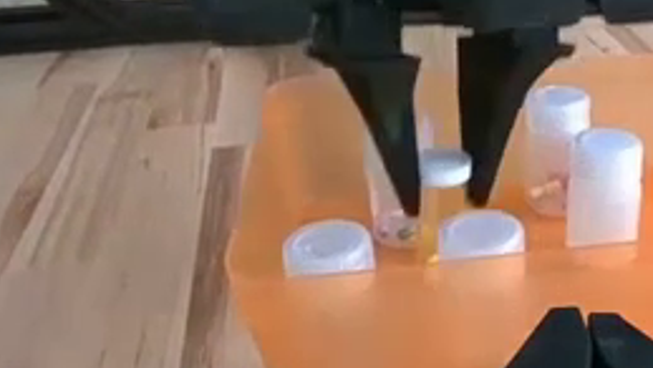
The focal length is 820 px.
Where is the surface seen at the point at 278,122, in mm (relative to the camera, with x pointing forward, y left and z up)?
(423, 21, 31)

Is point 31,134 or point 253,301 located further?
point 31,134

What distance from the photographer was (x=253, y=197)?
342 millimetres

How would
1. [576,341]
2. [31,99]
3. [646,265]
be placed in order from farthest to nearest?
[31,99] > [646,265] > [576,341]

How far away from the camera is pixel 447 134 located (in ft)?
1.433

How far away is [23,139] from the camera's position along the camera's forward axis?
1.892 feet

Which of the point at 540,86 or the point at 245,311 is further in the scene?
the point at 540,86

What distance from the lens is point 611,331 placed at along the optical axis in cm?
9.2

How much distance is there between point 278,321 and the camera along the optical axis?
11.27 inches

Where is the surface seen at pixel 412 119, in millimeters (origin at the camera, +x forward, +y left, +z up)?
(329, -35, 26)

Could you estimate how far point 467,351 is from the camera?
0.961 ft

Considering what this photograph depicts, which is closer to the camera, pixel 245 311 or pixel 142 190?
pixel 245 311

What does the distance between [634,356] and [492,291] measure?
19.7 centimetres

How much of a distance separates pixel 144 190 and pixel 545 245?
233 mm

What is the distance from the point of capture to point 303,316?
0.936 ft

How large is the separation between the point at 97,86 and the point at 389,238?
332mm

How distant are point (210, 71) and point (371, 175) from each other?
0.310m

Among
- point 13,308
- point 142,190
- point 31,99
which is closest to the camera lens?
point 13,308

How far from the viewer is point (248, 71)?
65.4 centimetres

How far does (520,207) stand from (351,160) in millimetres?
94

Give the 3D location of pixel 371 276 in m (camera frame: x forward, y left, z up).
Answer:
(0.274, -0.016, -0.031)

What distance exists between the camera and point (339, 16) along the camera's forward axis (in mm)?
305

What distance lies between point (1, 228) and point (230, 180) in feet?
0.387
